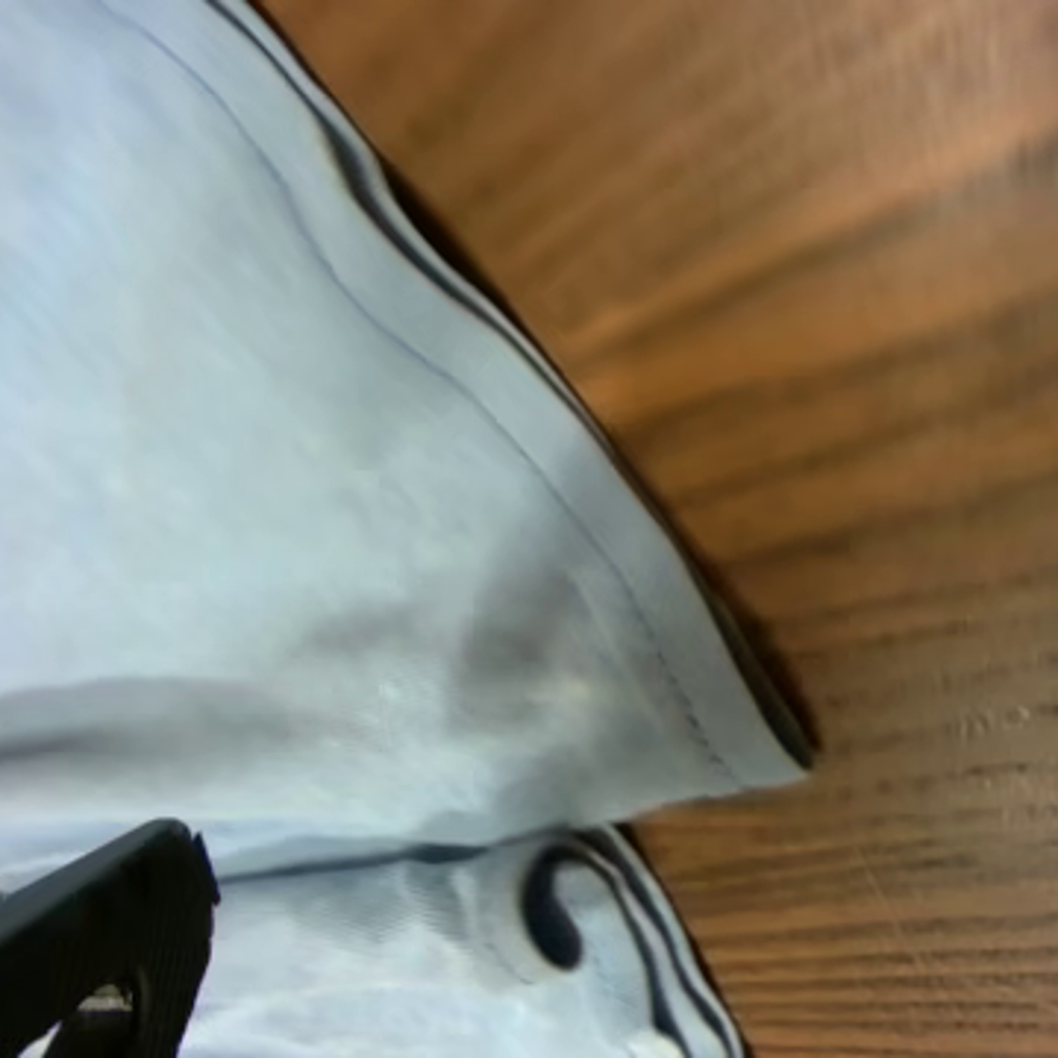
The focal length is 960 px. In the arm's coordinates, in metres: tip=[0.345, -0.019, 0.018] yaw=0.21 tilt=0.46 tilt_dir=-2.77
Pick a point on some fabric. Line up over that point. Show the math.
Fabric: at (201, 553)
Going straight down, the gripper lands at: (755, 709)
Gap right in the image ~ -0.099 m
Gap up in the image ~ -0.004 m
Image right, in the arm's axes = (cos(yaw), sin(yaw)) = (cos(0.21), sin(0.21)) = (0.978, 0.208)
Image up, in the arm's axes = (-sin(yaw), cos(yaw)) = (-0.208, 0.978)
Move = gap right * image right + gap up * image up = -0.099 * (0.978, 0.208) + (-0.004) * (-0.208, 0.978) = (-0.096, -0.025) m
Target = tip + move = (0.345, -0.019) + (-0.096, -0.025) = (0.249, -0.044) m
Length of the move = sqrt((-0.096)**2 + (-0.025)**2) = 0.099 m
Lined up before moving (within 0.02 m)? 0.099 >= 0.02, so no
